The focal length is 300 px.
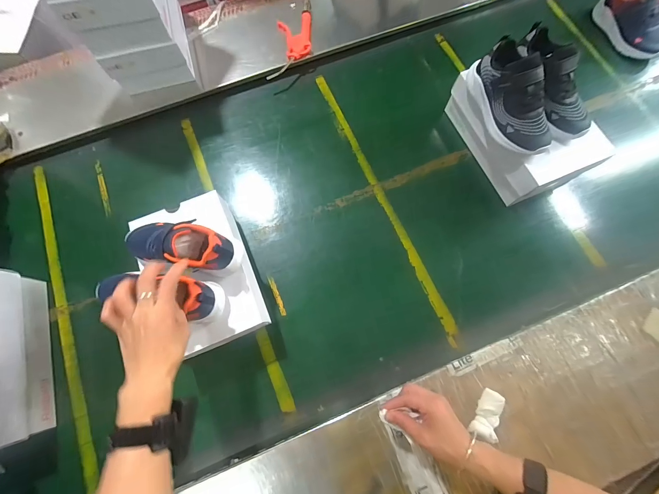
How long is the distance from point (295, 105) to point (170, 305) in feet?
1.911

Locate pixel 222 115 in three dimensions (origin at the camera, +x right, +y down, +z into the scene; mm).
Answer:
(-268, -328, 745)

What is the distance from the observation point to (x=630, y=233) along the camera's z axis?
0.843 m

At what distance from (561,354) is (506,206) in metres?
0.324

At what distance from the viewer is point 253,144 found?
2.362 feet

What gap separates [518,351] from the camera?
0.570 meters

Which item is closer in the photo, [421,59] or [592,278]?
[592,278]

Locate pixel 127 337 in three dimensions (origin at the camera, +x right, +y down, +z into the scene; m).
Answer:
(-0.251, 0.112, 0.370)

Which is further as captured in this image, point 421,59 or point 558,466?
point 421,59

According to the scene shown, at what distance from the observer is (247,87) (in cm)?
74.5

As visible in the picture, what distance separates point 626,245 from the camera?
0.874 meters

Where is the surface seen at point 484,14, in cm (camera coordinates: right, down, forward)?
(45.0, -67.4, 86.3)

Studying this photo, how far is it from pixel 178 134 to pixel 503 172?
2.487 ft

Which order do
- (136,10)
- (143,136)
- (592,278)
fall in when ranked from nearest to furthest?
(136,10), (592,278), (143,136)

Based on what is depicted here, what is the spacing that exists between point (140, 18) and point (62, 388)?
733 millimetres

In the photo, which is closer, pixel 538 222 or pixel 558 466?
pixel 558 466

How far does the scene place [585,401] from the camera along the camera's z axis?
557 millimetres

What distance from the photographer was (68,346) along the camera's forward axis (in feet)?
1.913

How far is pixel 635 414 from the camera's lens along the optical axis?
55.5 centimetres

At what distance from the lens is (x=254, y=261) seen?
0.637 metres

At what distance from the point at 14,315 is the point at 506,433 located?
2.967 ft

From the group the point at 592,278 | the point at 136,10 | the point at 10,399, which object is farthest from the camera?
the point at 592,278

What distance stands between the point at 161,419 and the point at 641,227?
3.734ft
